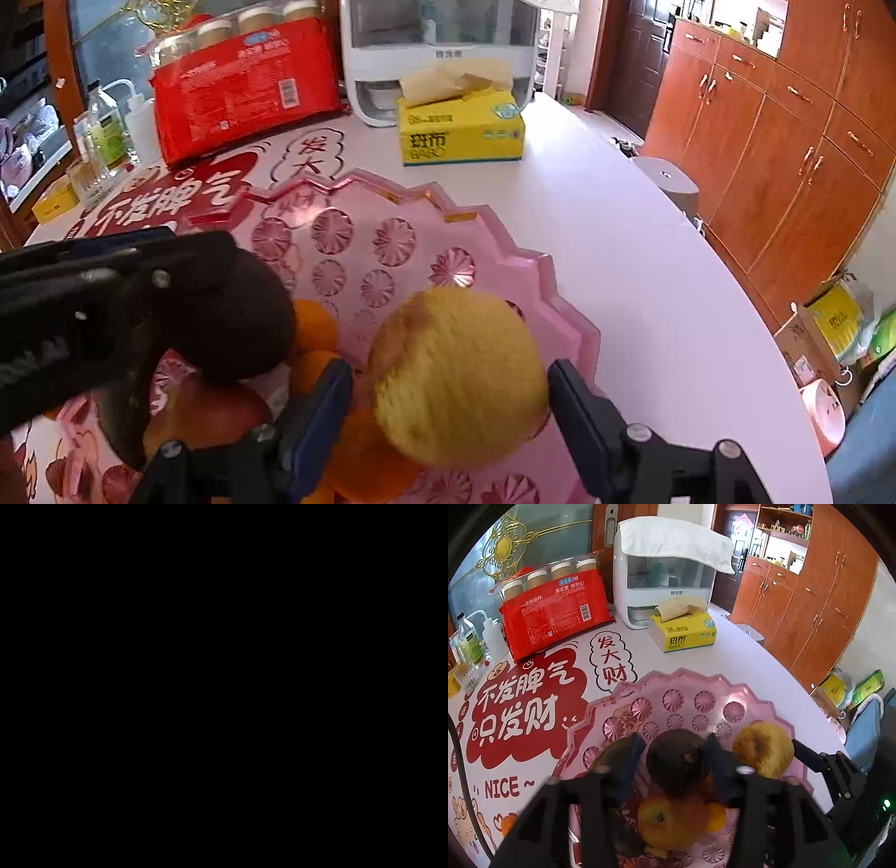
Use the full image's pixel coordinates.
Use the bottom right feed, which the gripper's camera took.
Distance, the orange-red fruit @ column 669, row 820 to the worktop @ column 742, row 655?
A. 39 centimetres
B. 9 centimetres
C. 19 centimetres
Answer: A
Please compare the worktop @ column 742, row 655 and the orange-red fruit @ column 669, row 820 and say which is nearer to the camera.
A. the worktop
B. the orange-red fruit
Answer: B
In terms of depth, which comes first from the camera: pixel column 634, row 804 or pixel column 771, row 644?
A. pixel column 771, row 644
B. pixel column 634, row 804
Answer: B
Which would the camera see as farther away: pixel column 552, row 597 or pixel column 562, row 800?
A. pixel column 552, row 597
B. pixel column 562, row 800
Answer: A
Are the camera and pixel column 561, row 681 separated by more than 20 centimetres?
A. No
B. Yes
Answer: B
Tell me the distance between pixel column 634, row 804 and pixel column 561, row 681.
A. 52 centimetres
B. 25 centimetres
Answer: B
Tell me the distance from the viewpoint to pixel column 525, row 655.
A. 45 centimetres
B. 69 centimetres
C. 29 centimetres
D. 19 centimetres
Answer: C
